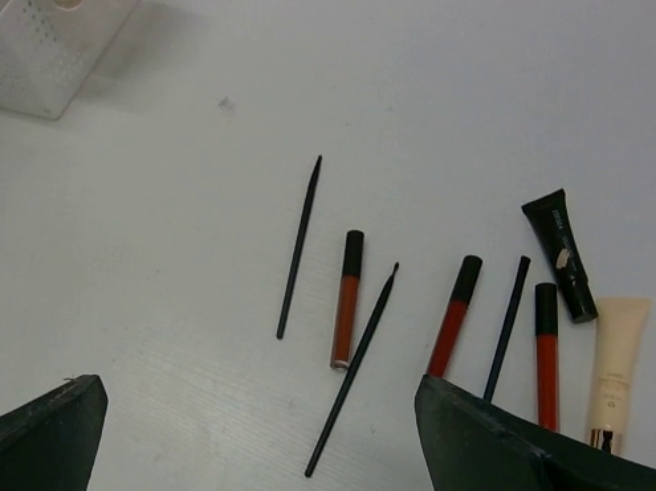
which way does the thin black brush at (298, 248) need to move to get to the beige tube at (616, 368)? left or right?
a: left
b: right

b: right

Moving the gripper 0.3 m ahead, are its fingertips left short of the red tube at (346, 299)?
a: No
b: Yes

a: No

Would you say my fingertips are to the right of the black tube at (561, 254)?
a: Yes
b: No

b: No

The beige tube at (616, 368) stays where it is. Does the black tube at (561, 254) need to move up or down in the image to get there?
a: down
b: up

a: down

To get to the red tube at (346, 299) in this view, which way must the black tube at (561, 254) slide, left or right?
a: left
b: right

a: left

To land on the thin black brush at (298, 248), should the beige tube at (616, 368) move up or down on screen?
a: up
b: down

a: up

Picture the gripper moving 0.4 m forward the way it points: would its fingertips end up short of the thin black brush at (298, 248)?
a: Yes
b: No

b: No

